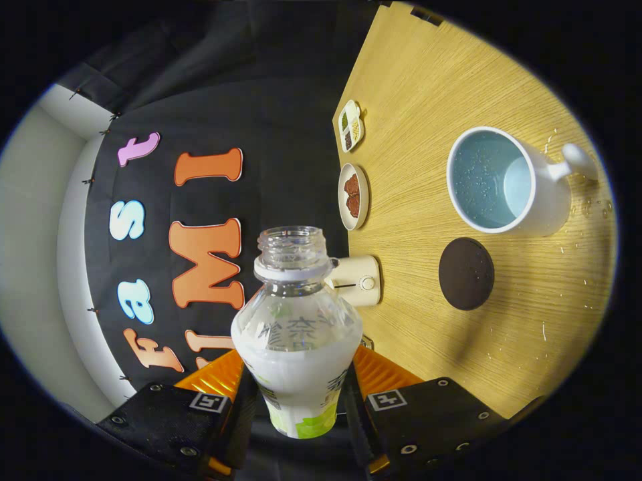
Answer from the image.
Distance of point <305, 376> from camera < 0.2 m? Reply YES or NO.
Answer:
YES
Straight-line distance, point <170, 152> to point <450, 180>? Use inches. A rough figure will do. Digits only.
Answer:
39
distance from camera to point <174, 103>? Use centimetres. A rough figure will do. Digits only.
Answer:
72
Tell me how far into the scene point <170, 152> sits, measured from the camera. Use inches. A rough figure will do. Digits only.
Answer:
28
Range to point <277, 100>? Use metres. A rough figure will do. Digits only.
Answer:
0.78
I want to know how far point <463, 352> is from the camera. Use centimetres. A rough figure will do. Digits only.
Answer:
20
